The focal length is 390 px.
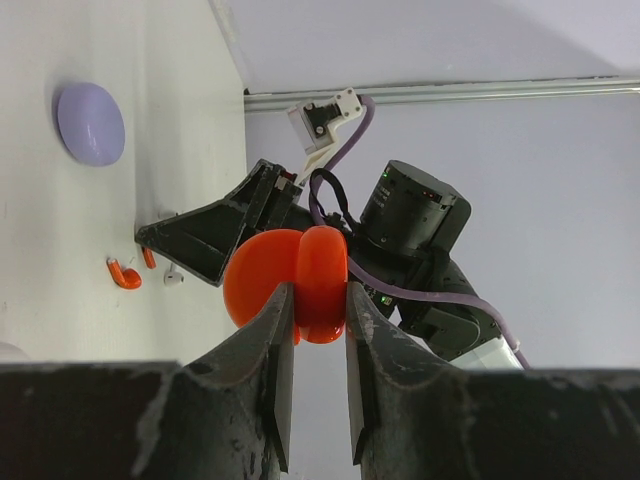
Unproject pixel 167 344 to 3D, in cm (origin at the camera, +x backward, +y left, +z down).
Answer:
(-35.2, 14.4, 9.6)

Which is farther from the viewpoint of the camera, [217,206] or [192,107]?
[192,107]

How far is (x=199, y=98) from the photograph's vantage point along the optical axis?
0.50 meters

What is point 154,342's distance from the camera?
326 mm

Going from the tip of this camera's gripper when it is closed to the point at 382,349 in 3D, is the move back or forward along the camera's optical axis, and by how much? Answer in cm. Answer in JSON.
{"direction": "back", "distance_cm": 6.4}

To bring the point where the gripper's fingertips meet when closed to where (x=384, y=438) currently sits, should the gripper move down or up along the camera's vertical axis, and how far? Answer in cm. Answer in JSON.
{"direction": "down", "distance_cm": 1.8}

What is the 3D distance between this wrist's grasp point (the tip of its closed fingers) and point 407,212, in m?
0.14

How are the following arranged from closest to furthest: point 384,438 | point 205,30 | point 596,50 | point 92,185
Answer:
point 384,438 < point 92,185 < point 205,30 < point 596,50

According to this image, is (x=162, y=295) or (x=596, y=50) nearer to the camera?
(x=162, y=295)

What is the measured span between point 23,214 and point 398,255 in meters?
0.23

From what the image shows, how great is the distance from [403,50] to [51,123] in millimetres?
675

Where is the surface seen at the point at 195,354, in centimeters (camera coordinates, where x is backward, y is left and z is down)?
(-42.7, 14.3, 12.7)

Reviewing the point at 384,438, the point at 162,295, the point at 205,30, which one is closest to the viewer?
the point at 384,438

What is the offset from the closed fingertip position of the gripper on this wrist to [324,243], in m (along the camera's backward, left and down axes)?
(0.006, -0.002, -0.018)

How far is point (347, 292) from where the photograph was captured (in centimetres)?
13.2

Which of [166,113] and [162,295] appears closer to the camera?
[162,295]

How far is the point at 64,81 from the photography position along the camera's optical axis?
0.23m

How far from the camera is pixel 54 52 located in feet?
0.71

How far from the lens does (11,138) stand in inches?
7.21

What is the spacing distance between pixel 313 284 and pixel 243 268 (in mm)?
39

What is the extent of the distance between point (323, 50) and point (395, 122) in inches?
9.70

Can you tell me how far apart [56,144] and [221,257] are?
0.413 feet

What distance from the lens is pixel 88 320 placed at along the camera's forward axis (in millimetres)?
236

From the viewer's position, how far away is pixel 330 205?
868mm

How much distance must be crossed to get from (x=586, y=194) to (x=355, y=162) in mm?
534

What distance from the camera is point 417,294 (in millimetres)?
290

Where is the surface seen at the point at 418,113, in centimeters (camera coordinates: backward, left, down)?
(-88.9, -21.1, -28.7)
